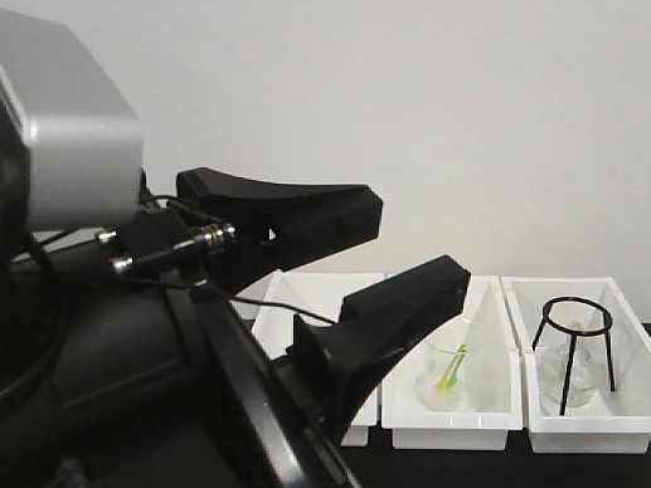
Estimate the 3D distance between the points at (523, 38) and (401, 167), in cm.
23.3
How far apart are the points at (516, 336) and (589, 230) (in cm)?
24.5
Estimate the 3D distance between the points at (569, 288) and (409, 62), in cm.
37.2
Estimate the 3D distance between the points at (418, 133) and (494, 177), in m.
0.122
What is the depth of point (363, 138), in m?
0.847
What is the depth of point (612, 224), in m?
0.893
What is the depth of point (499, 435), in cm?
70.1
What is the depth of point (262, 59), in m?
0.805
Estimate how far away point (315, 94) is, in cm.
82.2
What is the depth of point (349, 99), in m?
0.825
